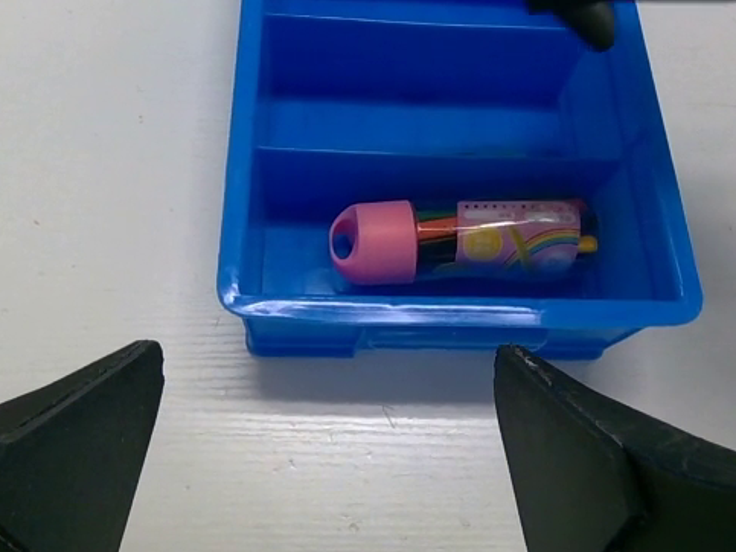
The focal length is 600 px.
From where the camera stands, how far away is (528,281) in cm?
31.3

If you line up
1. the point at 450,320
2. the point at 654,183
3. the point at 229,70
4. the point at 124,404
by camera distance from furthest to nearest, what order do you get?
the point at 229,70
the point at 654,183
the point at 450,320
the point at 124,404

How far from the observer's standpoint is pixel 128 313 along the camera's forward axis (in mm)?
310

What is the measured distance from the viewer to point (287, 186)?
1.015 feet

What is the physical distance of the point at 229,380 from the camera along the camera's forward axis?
0.302m

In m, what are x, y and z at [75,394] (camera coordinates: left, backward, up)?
(0.052, -0.103, -0.021)

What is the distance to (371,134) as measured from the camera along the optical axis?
0.362 metres

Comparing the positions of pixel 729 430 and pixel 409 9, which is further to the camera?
pixel 409 9

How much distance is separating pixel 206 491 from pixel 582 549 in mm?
228

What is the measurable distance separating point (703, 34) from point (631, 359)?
24.8cm

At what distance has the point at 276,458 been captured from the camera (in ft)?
0.954

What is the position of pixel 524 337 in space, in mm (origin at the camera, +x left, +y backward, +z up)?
(-75, -288, -30)

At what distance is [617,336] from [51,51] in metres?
0.372

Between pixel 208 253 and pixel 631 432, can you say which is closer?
pixel 631 432

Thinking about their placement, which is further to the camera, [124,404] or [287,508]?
[287,508]

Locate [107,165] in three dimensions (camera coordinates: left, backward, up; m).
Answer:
(0.151, -0.342, 0.064)

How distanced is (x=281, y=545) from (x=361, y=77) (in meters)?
0.259

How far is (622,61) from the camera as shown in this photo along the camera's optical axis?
304mm

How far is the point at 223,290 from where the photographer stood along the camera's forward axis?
23.3cm

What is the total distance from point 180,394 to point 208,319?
4.1 cm

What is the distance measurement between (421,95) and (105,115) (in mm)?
191

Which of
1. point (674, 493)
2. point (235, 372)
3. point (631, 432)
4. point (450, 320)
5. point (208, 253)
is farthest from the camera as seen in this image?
point (208, 253)

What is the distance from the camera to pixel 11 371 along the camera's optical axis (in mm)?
294
